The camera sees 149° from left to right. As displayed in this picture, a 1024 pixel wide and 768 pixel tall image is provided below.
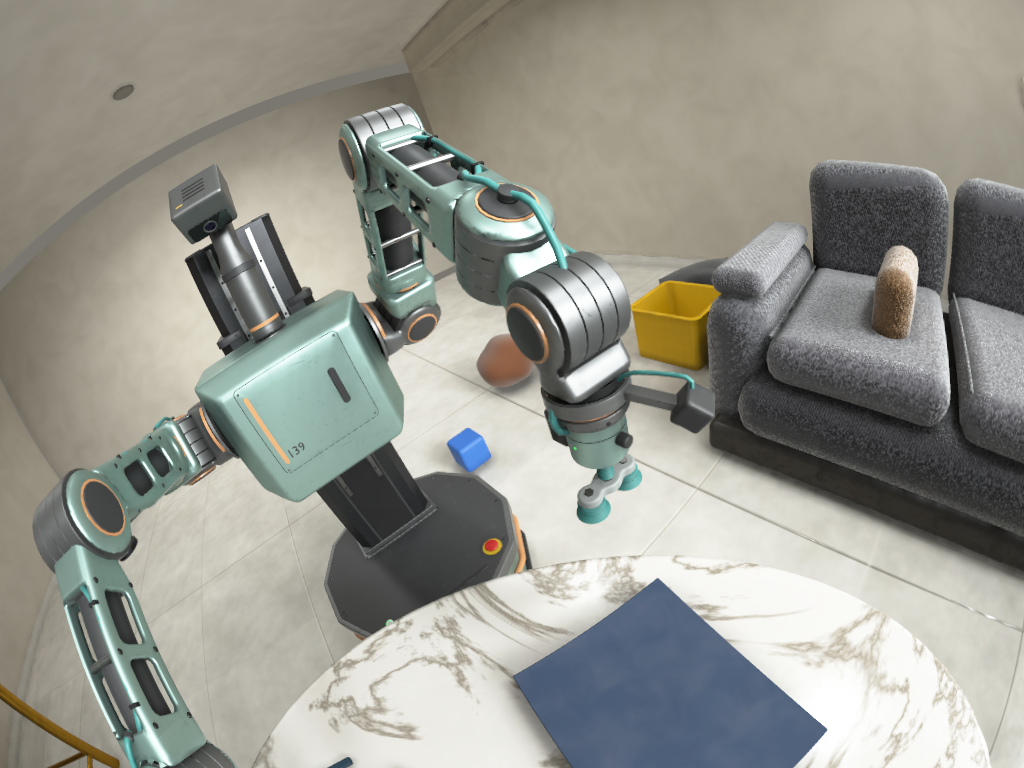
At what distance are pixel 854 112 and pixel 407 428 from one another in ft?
9.657

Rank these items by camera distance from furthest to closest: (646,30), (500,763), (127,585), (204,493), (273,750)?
(204,493), (646,30), (273,750), (500,763), (127,585)

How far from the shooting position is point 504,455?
155.3 centimetres

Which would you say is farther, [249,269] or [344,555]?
[344,555]

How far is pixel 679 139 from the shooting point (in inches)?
82.35

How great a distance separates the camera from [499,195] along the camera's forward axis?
0.244 m

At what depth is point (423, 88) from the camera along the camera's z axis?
3661mm

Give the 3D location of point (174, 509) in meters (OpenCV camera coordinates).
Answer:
(-2.387, 0.888, 1.967)

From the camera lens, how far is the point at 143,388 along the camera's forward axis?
3101mm

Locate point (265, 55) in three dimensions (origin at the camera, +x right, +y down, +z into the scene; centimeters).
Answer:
(-201.6, -268.7, 196.5)

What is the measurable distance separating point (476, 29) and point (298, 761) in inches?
175.56

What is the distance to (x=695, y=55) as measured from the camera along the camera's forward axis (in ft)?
5.290

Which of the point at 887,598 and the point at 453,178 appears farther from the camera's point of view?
the point at 887,598

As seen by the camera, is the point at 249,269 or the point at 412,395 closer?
the point at 249,269

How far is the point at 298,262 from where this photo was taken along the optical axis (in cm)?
395.9

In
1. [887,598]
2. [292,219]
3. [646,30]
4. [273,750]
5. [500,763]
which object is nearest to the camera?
[500,763]

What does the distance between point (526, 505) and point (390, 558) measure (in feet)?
1.709

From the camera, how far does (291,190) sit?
3.655 meters

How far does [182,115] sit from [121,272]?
1.869 metres

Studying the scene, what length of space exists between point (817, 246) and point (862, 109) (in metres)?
1.058

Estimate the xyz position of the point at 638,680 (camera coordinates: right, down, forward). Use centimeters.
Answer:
(13.9, 32.6, 33.3)

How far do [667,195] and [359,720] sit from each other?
3039 millimetres

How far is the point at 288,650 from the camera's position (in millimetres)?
965
